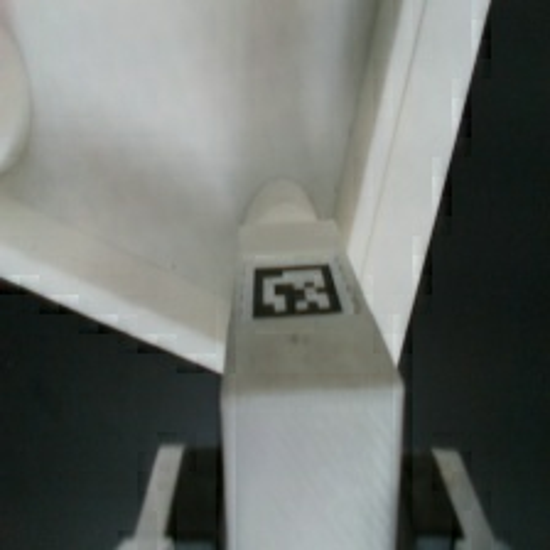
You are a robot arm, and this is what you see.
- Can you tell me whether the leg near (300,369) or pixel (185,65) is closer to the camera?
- The closer one is the leg near (300,369).
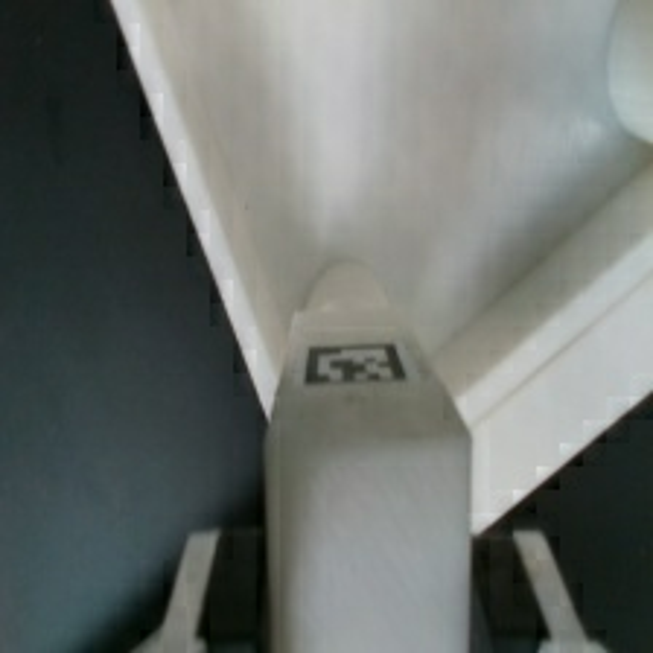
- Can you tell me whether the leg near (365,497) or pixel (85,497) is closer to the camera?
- The closer one is the leg near (365,497).
